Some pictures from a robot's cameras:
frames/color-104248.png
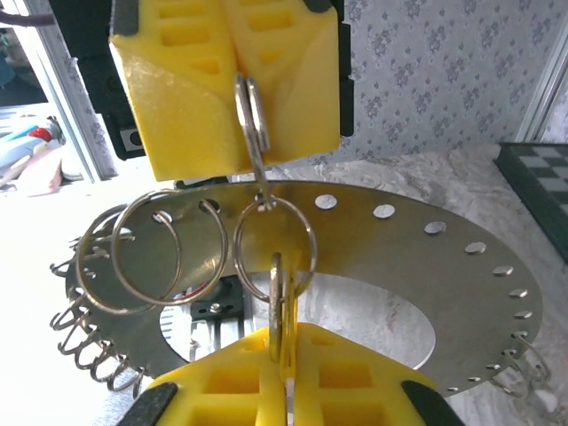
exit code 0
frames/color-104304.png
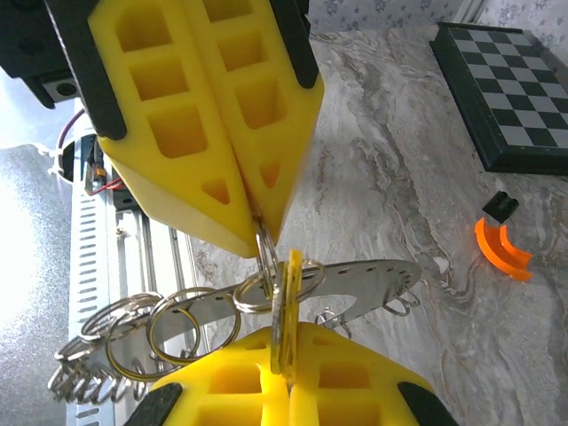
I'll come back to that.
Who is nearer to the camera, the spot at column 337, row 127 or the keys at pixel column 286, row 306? the keys at pixel column 286, row 306
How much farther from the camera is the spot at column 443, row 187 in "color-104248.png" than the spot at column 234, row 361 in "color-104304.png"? 59 centimetres
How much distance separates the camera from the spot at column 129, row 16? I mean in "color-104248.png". 8 centimetres
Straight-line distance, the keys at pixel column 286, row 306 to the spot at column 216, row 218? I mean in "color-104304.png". 2 centimetres
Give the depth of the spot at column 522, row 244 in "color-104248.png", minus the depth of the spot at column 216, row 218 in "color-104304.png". 46 centimetres
